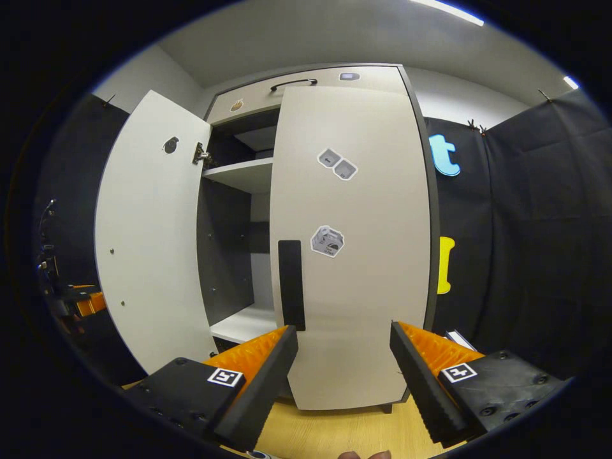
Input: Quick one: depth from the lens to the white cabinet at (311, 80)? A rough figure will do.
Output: 37 cm
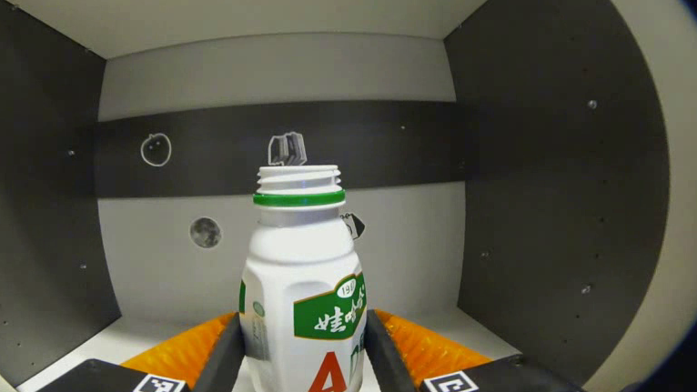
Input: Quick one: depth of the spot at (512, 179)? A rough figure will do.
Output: 28 cm
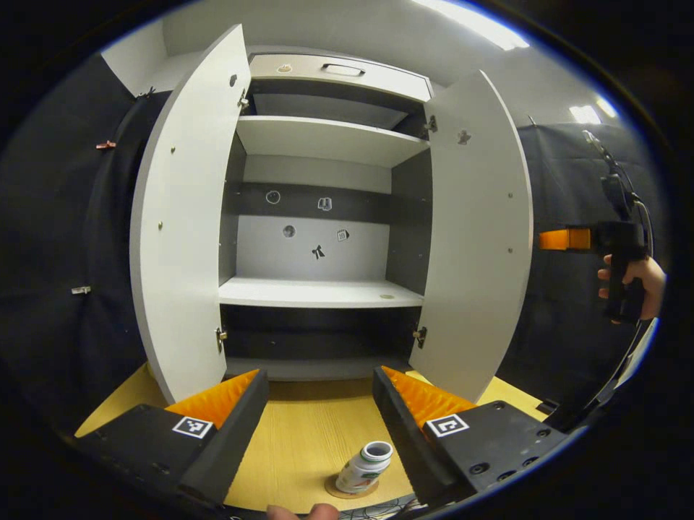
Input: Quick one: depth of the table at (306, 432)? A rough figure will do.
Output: 38 cm
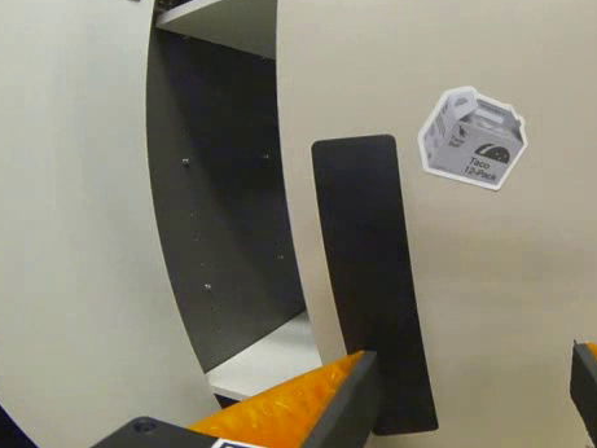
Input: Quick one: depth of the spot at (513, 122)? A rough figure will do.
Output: 18 cm
